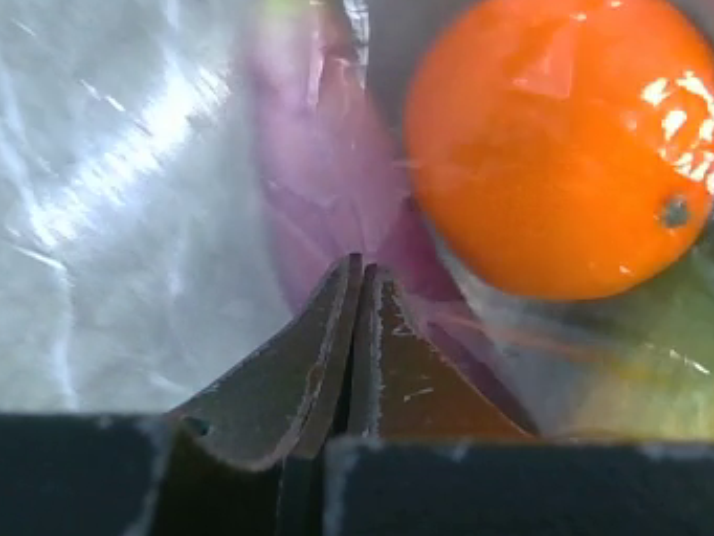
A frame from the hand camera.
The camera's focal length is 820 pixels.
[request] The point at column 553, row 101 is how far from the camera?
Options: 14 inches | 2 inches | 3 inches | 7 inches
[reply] 7 inches
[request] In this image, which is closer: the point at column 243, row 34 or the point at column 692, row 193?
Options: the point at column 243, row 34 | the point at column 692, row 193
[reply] the point at column 692, row 193
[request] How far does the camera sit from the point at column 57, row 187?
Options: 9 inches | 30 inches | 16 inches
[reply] 9 inches
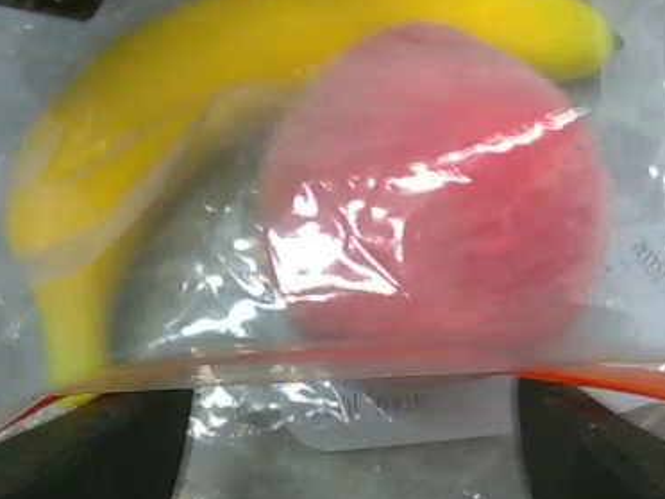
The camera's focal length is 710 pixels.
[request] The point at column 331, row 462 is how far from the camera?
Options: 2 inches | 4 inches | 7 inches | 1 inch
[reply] 7 inches
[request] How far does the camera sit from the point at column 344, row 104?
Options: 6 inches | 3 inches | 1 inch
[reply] 6 inches
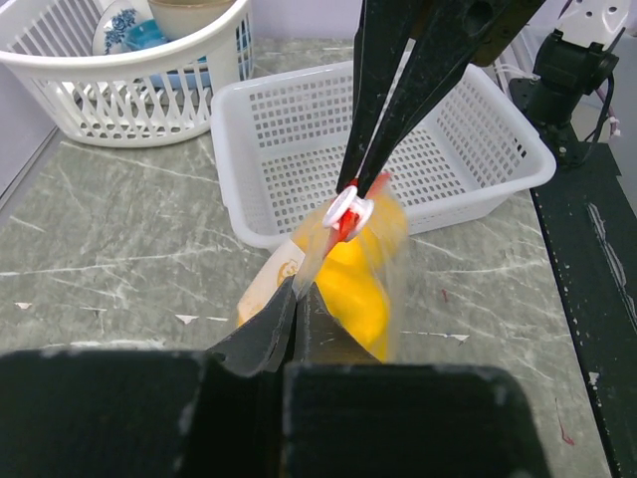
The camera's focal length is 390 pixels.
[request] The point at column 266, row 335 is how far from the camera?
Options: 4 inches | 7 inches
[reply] 4 inches
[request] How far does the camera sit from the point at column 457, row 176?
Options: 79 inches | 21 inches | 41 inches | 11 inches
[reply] 21 inches
